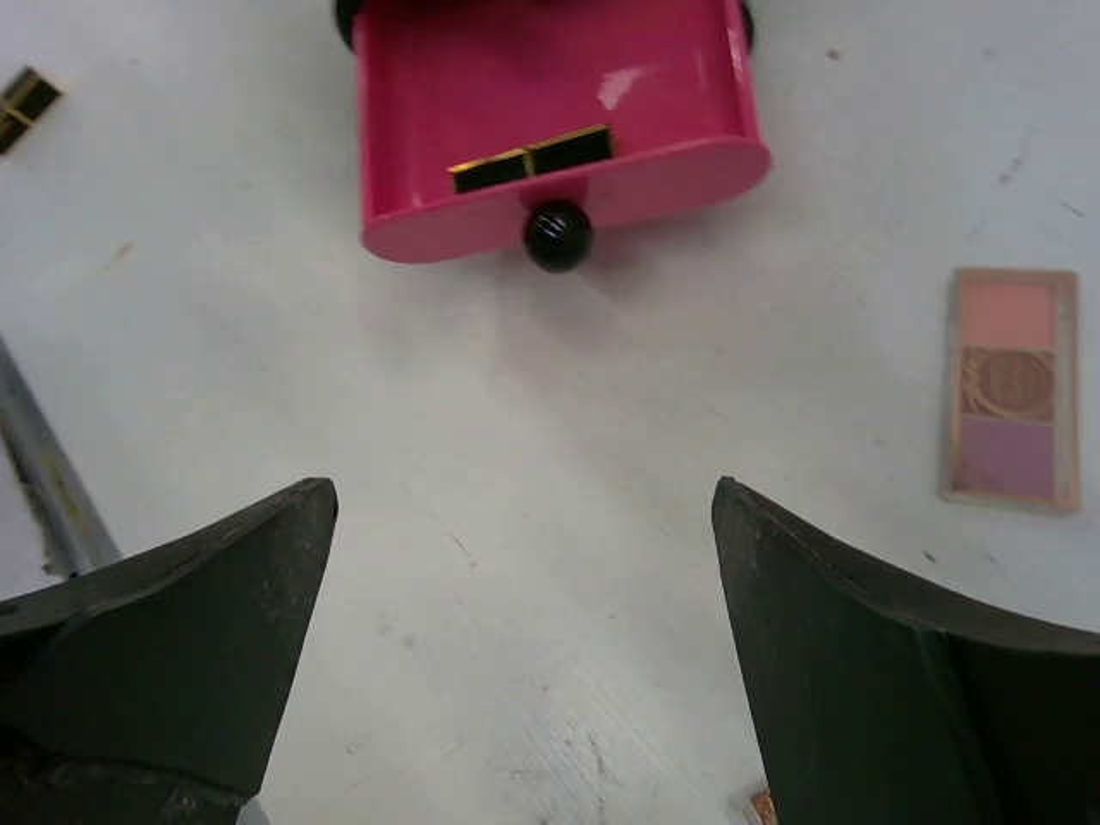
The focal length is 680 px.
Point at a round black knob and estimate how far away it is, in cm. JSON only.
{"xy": [559, 227], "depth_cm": 27.4}
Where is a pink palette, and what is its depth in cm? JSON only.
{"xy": [1014, 365], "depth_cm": 28.2}
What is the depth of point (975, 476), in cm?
27.4
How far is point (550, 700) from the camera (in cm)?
29.9
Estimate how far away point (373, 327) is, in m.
0.389
